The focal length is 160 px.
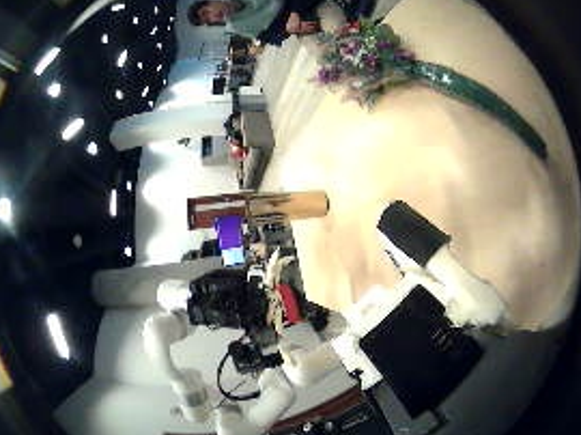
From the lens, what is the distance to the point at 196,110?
118.44 inches

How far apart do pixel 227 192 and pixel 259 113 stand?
7.643 feet

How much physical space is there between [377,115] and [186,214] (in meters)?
4.570

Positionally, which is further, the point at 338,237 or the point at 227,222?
the point at 227,222

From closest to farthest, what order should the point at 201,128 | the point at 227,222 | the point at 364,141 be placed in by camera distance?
the point at 364,141, the point at 227,222, the point at 201,128

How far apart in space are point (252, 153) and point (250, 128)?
0.504 m

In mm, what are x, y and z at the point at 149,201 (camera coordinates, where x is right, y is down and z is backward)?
(-3749, -495, -3458)

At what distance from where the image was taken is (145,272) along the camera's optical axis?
1.955 meters

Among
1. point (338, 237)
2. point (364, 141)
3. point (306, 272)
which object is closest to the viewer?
point (364, 141)

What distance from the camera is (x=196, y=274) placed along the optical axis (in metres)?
2.273

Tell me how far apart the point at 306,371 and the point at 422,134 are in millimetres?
647

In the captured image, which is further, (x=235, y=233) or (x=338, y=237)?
(x=235, y=233)

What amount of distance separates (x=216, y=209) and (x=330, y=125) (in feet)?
14.326

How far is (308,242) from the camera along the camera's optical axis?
0.744 m

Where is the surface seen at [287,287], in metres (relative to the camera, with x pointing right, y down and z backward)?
(-0.037, 0.868, -1.917)

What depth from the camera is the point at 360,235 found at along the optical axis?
451 mm

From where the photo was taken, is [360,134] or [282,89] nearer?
[360,134]

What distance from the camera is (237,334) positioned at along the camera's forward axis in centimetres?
183.9

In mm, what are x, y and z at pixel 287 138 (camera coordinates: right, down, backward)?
(-45, -1243, -2449)

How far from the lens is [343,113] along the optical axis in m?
0.447

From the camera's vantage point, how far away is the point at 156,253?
10.709 ft

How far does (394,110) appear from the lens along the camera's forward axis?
0.964ft

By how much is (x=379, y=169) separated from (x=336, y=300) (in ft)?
1.605
